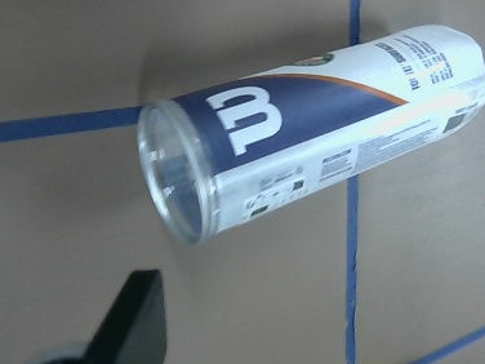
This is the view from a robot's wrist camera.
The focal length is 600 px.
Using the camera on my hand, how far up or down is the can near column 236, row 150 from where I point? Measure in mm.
up by 5
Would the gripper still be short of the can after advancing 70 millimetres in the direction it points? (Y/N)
Y
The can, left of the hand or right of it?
left
